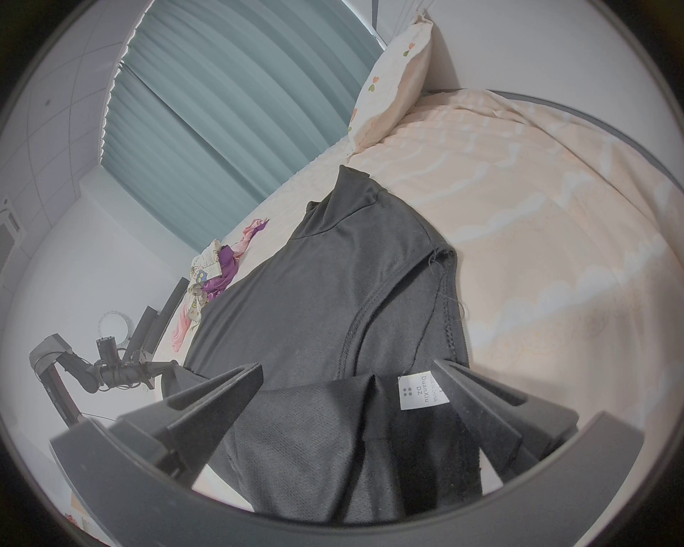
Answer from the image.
Query: What's the range from the camera to the point at column 393, row 116, in cm? Tell me briefly.
Result: Close to 36.8 centimeters.
Query: What's the range from the camera to the point at column 343, row 112, in cm? Tell me briefly.
Result: Close to 108.4 centimeters.
Query: What's the range from the camera to the point at column 202, row 282, in cm? Tell me briefly.
Result: Close to 46.7 centimeters.
Query: What's the range from the camera to the point at column 412, row 360, in cm? Tell me briefly.
Result: Close to 9.5 centimeters.
Query: What's the range from the camera to the point at column 476, row 290, in cm? Tell me briefly.
Result: Close to 9.8 centimeters.
